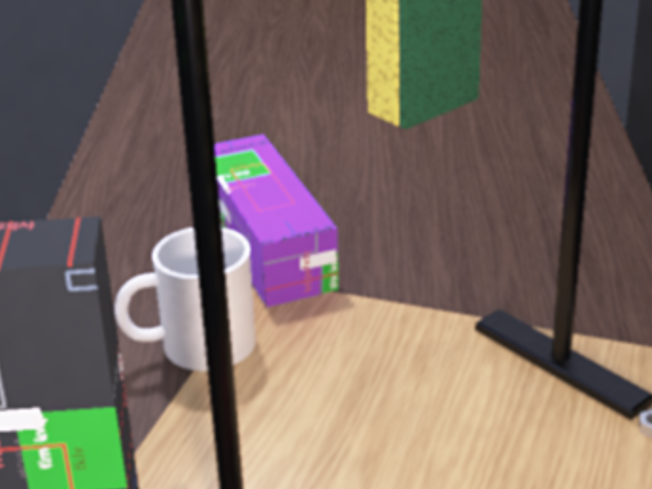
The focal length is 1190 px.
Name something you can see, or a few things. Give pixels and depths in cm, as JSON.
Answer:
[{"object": "sponge", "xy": [424, 29], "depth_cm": 66.2}, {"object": "mug", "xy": [186, 299], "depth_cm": 94.7}, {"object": "box", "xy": [276, 223], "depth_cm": 105.1}]

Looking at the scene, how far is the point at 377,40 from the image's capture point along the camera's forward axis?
67.4 cm

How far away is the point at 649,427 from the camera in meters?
0.89

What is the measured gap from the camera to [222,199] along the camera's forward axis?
3.710ft

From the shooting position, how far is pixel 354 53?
5.089 feet

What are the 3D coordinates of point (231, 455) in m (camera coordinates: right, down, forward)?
(-0.058, 0.129, 0.730)

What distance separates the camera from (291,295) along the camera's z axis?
3.477ft

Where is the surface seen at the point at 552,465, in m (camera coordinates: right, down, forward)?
(0.165, 0.161, 0.876)

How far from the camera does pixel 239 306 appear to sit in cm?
96.6

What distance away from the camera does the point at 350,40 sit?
1591 mm

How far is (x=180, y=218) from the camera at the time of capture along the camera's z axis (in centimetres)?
120.1
